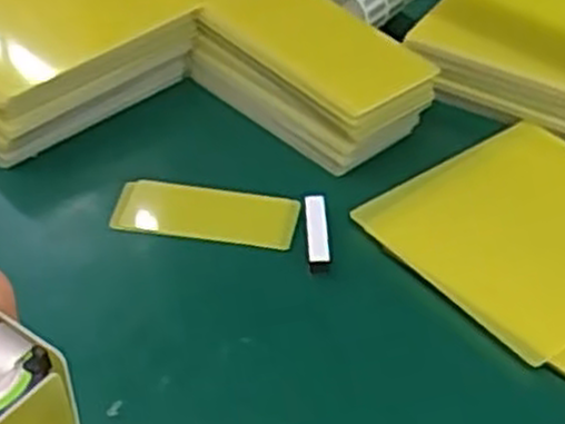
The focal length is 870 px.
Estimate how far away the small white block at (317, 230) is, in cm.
47.8
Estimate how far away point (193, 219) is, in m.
0.500
